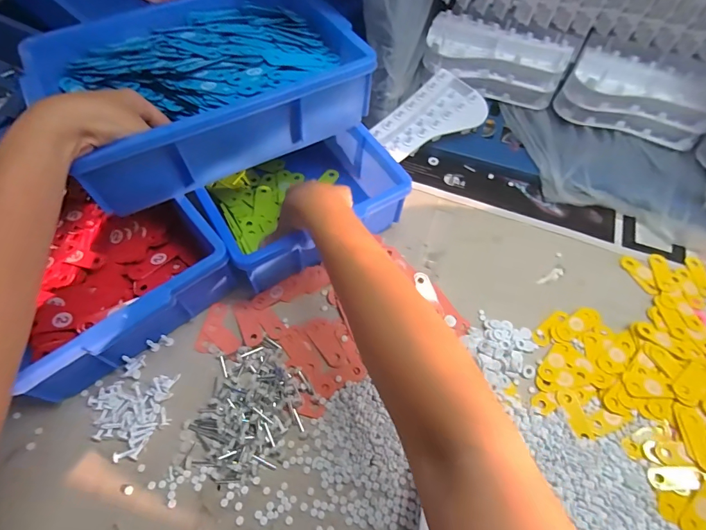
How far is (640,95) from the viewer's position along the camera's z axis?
59.7 centimetres

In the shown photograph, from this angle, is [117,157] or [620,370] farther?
[620,370]

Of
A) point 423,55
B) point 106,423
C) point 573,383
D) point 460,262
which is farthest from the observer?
point 423,55

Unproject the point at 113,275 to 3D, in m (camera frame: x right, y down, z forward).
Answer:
(-0.296, 0.013, 0.461)

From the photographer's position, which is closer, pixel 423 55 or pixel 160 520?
pixel 160 520

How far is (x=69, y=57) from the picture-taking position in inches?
18.69

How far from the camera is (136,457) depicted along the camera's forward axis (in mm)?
392

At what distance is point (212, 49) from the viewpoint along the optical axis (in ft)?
1.566

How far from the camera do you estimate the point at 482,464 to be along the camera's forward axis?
203mm

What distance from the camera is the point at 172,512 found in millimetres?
370

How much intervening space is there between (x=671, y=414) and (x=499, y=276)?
0.808 ft

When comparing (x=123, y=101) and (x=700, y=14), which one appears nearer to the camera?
(x=123, y=101)

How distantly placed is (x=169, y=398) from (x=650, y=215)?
0.714 meters

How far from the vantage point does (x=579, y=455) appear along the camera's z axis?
406mm

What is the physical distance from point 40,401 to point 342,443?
0.343m

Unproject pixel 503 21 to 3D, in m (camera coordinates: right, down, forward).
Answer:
(0.255, -0.412, 0.645)

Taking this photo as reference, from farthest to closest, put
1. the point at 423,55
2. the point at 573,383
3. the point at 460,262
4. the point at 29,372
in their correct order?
the point at 423,55, the point at 460,262, the point at 573,383, the point at 29,372

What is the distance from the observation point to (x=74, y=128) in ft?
1.046

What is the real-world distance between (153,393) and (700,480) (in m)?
0.599

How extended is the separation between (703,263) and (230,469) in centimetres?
69.0

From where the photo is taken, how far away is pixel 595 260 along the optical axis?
1.807ft

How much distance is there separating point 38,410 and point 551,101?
0.878 metres

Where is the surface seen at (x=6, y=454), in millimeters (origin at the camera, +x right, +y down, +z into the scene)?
(-367, 201, 391)
